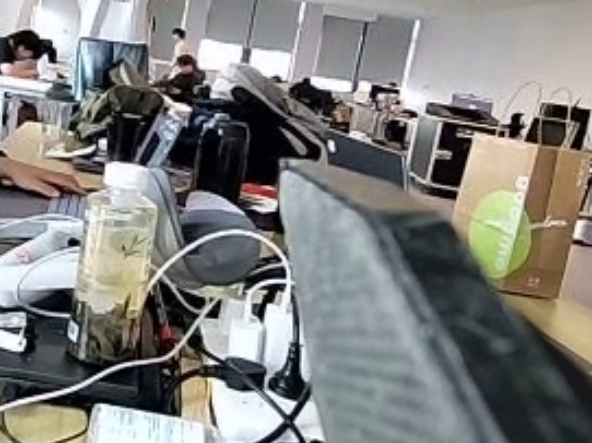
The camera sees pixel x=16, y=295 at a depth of 25 inches.
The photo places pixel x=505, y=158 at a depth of 55 inches.
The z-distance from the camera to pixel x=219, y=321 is 28 inches.
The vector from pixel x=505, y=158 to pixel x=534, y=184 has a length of 4 inches.
